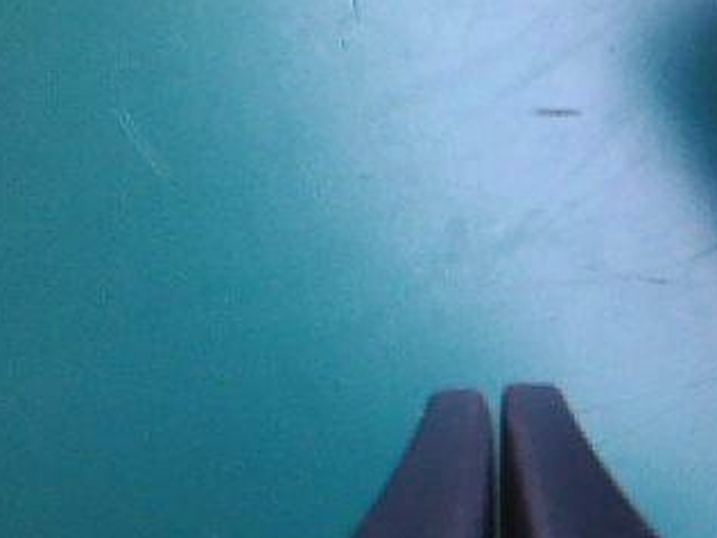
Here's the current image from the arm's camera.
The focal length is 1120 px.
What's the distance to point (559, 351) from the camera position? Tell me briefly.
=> Point (559, 351) sits about 22.0 centimeters away.
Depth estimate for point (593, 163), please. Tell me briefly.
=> That's 22.0 centimeters.
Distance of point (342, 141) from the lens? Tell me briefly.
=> 22.4 centimeters or so.
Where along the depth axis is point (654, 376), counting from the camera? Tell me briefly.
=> It's 21.8 centimeters away.
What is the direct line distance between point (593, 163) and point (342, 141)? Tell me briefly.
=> Somewhere around 5.1 centimeters.
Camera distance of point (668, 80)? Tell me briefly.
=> About 22.0 centimeters.
